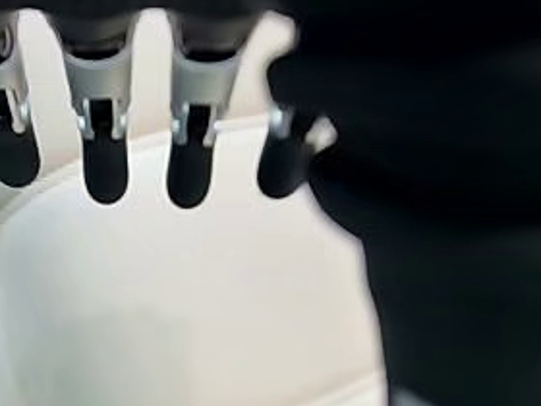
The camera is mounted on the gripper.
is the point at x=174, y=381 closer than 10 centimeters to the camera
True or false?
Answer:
False.
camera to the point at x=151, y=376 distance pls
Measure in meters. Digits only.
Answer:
0.345
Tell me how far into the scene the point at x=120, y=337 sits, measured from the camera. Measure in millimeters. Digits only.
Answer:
347
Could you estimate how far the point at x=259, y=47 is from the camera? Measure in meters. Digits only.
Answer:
0.379
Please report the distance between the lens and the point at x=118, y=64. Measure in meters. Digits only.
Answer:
0.159
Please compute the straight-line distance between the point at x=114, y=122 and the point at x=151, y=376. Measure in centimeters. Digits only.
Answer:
20.9
